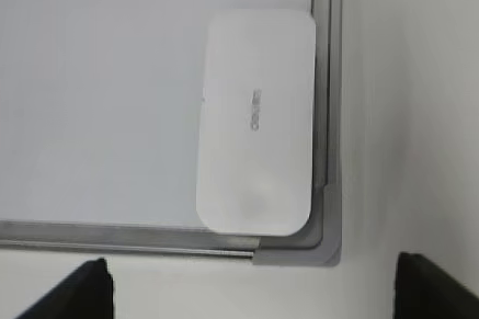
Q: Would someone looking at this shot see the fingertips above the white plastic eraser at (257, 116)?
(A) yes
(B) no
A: B
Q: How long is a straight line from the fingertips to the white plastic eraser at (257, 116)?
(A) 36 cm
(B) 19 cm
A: B
